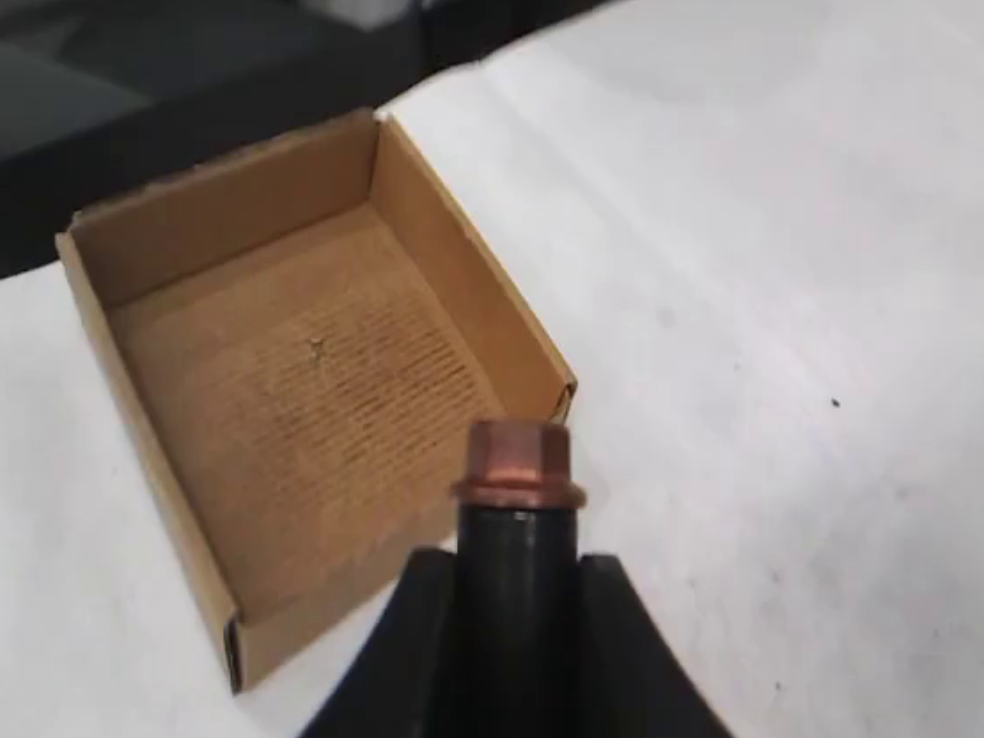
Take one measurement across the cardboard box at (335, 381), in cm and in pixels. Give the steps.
True span: about 14.0 cm
Opposite edges: (142, 460), (527, 304)
Apparent span = sqrt((527 - 142)^2 + (460 - 304)^2) = 415 px
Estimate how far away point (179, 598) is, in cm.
27.3
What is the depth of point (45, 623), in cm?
26.2
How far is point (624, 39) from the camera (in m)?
0.523
